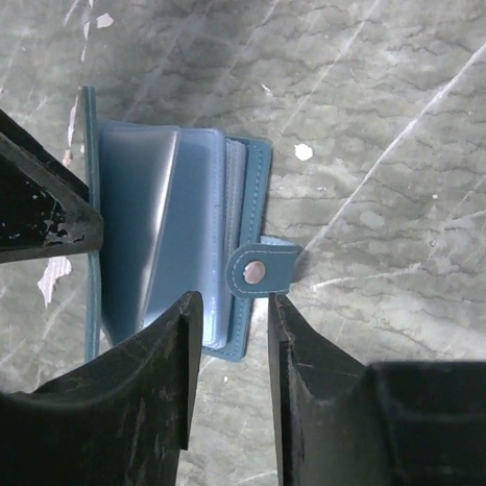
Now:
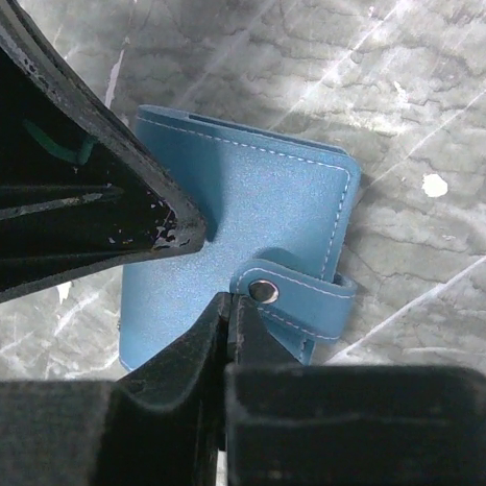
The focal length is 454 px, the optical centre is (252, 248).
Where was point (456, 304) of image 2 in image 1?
[338, 240]
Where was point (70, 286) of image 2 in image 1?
[51, 290]
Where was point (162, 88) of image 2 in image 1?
[107, 118]
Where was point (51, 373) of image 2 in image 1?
[42, 375]
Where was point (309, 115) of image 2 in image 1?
[210, 118]
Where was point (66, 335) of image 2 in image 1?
[52, 336]
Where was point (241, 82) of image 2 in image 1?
[161, 104]
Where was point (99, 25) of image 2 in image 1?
[59, 81]
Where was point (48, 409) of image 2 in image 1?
on the gripper
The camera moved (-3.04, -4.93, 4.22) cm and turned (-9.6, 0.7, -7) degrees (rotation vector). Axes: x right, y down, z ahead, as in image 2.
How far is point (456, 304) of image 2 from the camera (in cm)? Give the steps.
In image 1: (338, 240)
Lens distortion: small
Corrected for the turn = (338, 240) rotated by (9.6, -0.7, 7) degrees = (339, 174)
Parallax in y = 174 − 304 = -130 px
Pixels from centre = 174 − 248 = -74 px
Depth = (focal length × move down − pixels from centre × move ahead) ÷ parallax = (454 × (-4.93) − (-74) × 4.22) ÷ (-130) = (-2238.22 − (-312.28)) ÷ (-130) = -1925.94 ÷ (-130) = 14.8 cm
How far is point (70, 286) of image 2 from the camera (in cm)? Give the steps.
In image 1: (51, 290)
Lens distortion: small
Corrected for the turn = (51, 290) rotated by (9.6, -0.7, 7) degrees = (45, 189)
Parallax in y = 189 − 286 = -97 px
Pixels from centre = 189 − 248 = -59 px
Depth = (focal length × move down − pixels from centre × move ahead) ÷ parallax = (454 × (-4.93) − (-59) × 4.22) ÷ (-97) = (-2238.22 − (-248.98)) ÷ (-97) = -1989.24 ÷ (-97) = 20.5 cm
